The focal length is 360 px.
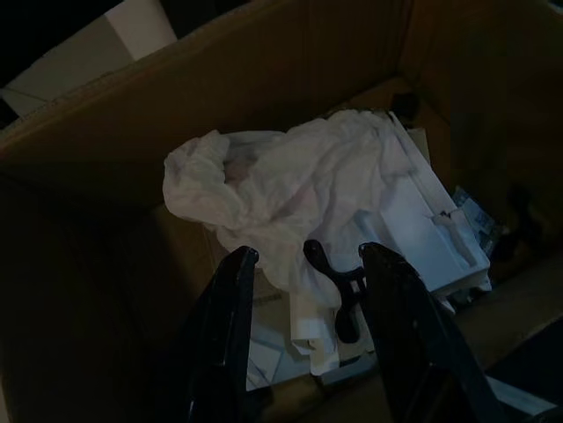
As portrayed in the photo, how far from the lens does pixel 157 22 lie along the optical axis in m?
0.629

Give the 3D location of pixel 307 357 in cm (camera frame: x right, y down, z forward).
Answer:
(2.1, 13.6, 33.5)

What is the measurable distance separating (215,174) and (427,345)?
0.246 m

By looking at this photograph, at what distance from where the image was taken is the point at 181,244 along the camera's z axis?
1.272 feet

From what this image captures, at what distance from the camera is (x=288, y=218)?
0.999ft

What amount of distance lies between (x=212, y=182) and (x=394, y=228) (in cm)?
17.2

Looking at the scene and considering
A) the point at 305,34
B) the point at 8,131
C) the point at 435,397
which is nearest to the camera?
the point at 435,397

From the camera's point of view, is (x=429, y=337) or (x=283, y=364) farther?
(x=283, y=364)

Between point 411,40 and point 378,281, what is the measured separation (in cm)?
37.9

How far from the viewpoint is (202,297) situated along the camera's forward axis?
80 mm

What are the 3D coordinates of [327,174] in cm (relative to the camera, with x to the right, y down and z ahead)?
(3.6, -3.1, 30.5)

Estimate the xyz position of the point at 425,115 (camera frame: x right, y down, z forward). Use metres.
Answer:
(0.168, -0.115, 0.430)

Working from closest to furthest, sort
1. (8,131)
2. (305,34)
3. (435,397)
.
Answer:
1. (435,397)
2. (8,131)
3. (305,34)

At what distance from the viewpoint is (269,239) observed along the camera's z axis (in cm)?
30.7

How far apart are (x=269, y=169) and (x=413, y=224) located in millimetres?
149

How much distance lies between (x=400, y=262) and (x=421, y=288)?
0.037 ft

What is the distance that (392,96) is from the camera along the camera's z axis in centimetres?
43.9

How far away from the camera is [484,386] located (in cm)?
6.1

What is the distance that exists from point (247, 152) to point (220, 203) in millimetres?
61

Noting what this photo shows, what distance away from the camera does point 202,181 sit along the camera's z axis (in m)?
0.286

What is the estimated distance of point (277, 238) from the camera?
0.307 meters

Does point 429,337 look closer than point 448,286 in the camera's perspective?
Yes

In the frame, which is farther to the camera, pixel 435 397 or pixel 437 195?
pixel 437 195
